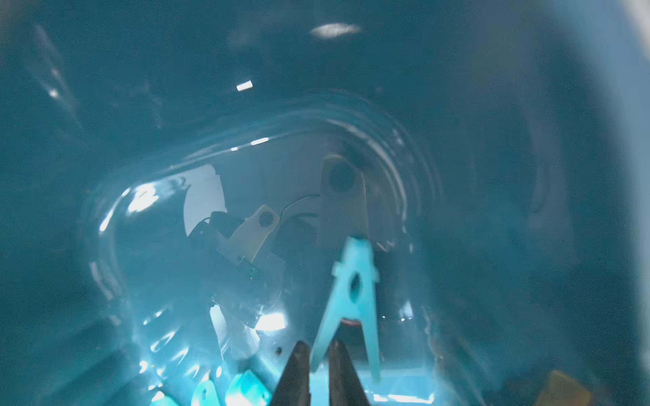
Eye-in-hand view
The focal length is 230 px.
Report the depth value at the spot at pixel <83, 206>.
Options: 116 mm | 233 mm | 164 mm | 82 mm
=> 82 mm
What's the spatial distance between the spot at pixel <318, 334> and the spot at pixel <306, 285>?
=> 18 mm.
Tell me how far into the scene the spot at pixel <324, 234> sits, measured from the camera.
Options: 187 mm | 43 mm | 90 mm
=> 90 mm
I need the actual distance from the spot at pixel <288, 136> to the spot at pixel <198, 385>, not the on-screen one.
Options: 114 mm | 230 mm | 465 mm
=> 114 mm
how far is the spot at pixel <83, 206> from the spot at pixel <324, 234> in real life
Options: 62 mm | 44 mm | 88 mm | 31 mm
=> 88 mm
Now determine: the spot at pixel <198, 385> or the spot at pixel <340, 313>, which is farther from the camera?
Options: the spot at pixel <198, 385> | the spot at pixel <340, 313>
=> the spot at pixel <198, 385>
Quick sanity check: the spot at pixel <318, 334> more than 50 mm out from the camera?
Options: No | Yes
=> Yes
